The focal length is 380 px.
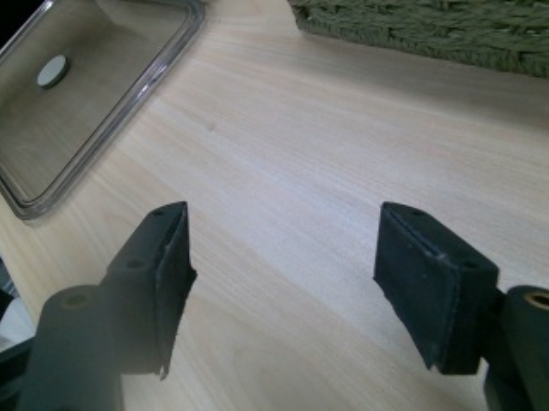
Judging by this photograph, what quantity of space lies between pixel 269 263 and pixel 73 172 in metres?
0.166

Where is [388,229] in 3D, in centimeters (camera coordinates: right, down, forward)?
(2.8, 0.6, 9.6)

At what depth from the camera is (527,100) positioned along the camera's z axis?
148 millimetres

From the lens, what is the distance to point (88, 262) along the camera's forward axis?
207 millimetres

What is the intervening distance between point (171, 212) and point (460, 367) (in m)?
0.073

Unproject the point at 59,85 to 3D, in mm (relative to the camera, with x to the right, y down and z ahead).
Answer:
(-193, -108, 321)

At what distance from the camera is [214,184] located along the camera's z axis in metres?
0.195

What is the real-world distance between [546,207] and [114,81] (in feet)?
0.922

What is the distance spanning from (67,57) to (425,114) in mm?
331

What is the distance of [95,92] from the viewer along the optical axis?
287mm

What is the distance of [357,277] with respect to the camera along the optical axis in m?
0.144

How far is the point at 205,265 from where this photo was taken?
17.4 centimetres

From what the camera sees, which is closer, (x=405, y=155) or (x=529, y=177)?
(x=529, y=177)

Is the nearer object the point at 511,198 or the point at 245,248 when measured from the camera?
the point at 511,198

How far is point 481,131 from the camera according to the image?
0.150 m

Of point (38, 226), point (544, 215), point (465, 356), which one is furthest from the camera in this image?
point (38, 226)

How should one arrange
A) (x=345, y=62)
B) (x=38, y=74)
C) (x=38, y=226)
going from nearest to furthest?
(x=345, y=62) → (x=38, y=226) → (x=38, y=74)

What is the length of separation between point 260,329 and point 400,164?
0.290 ft

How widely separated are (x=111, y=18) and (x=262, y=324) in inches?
12.88

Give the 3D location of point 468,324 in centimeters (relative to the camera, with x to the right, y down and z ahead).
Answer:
(3.6, 2.2, 7.2)

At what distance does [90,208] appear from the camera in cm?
22.7

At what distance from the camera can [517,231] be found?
130 mm

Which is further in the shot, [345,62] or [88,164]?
[88,164]
